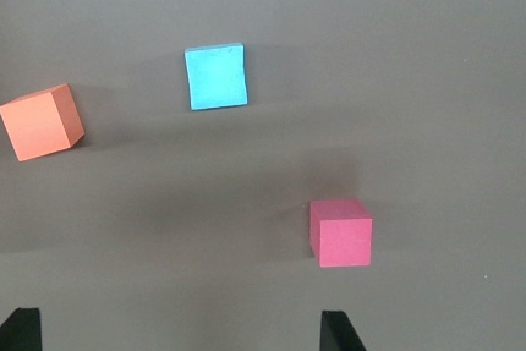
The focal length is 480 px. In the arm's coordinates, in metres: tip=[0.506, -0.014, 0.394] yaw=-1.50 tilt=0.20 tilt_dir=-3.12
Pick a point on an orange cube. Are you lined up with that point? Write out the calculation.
Orange cube: pixel (42, 121)
Where the gripper would land: (205, 108)
Error right in the picture ≈ -0.170 m
Error up in the picture ≈ -0.012 m
Picture right, in the arm's axes = (cos(yaw), sin(yaw)) = (cos(-1.50), sin(-1.50)) = (0.071, -0.997)
Picture up, in the arm's axes = (-sin(yaw), cos(yaw)) = (0.997, 0.071)
Move = error right * picture right + error up * picture up = -0.170 * (0.071, -0.997) + (-0.012) * (0.997, 0.071) = (-0.024, 0.169) m
Target = tip + move = (0.506, -0.014) + (-0.024, 0.169) = (0.482, 0.155) m
Distance to move = sqrt((-0.024)^2 + 0.169^2) = 0.171 m
Lined up (within 0.02 m)? 0.171 >= 0.02, so no
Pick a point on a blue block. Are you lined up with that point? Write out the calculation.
Blue block: pixel (215, 66)
Where the gripper would land: (205, 108)
Error right in the picture ≈ 0.011 m
Error up in the picture ≈ 0.042 m
Picture right, in the arm's axes = (cos(yaw), sin(yaw)) = (cos(-1.50), sin(-1.50)) = (0.071, -0.997)
Picture up, in the arm's axes = (-sin(yaw), cos(yaw)) = (0.997, 0.071)
Move = error right * picture right + error up * picture up = 0.011 * (0.071, -0.997) + 0.042 * (0.997, 0.071) = (0.043, -0.008) m
Target = tip + move = (0.506, -0.014) + (0.043, -0.008) = (0.549, -0.022) m
Distance to move = sqrt(0.043^2 + (-0.008)^2) = 0.044 m
Lined up (within 0.02 m)? 0.044 >= 0.02, so no
